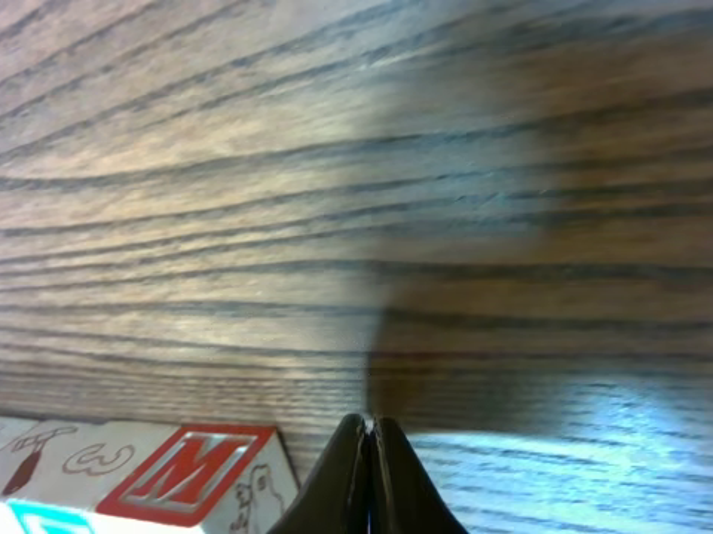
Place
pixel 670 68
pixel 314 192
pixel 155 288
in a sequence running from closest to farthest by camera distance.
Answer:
pixel 670 68, pixel 314 192, pixel 155 288

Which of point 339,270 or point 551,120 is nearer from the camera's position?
point 551,120

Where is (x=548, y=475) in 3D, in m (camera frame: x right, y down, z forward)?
(0.037, 0.040, 0.092)

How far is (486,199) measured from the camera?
0.077m

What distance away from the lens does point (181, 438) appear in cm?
12.1

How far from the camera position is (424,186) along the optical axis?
0.080 metres

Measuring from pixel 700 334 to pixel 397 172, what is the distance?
0.176 ft

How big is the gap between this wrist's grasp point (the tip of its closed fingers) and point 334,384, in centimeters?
1.4

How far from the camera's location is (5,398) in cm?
15.9

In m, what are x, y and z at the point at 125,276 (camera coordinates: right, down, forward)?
(-0.055, 0.002, 0.116)

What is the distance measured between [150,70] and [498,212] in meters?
0.070

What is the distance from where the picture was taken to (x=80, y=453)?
12.7 centimetres

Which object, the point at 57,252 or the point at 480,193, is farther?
the point at 57,252

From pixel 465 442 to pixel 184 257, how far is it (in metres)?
0.071

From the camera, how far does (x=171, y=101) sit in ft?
0.306

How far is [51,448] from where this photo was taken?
133mm

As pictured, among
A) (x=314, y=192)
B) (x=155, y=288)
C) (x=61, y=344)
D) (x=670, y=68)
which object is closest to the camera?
(x=670, y=68)

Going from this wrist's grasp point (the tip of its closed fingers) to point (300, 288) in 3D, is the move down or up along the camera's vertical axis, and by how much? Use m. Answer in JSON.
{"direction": "up", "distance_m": 0.030}

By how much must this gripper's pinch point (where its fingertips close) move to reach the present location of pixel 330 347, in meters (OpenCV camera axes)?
(-0.007, -0.018, 0.005)

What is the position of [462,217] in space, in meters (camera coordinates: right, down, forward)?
(0.018, -0.008, 0.080)

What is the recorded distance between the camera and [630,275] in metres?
0.073

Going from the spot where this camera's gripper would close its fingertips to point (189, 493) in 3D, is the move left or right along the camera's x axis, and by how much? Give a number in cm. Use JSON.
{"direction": "left", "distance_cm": 3.7}

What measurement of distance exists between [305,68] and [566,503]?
0.309 ft

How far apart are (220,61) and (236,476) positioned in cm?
8.2

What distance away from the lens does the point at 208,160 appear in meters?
0.095

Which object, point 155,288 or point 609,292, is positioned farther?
point 155,288

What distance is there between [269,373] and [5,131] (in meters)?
0.084
